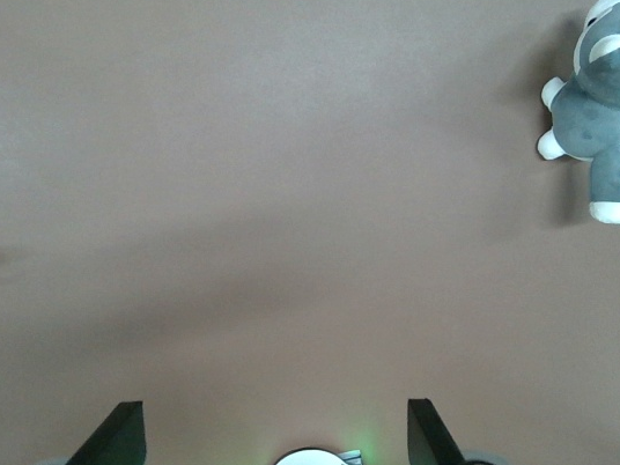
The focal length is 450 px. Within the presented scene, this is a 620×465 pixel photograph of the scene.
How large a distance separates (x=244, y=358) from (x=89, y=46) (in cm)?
48.2

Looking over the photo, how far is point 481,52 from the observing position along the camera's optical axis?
607 mm

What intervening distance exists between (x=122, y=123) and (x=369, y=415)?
0.578 m

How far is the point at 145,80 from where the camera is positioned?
0.588m

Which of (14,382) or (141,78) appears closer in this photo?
(141,78)

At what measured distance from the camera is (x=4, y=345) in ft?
2.143

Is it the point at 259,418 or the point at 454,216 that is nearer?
the point at 454,216

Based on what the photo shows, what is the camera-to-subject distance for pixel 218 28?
58.1 centimetres

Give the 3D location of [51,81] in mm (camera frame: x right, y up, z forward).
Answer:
(-338, 197, 582)

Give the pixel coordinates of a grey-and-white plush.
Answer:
(610,103)

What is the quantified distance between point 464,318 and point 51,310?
2.038 feet

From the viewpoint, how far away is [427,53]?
604mm

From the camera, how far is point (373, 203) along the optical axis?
2.109 feet

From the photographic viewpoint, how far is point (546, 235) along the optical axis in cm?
67.0

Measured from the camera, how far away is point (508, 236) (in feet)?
2.187

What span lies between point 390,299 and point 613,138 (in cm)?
35.6

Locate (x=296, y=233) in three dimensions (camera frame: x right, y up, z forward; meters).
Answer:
(-0.019, -0.001, 0.645)

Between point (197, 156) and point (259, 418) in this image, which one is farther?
point (259, 418)
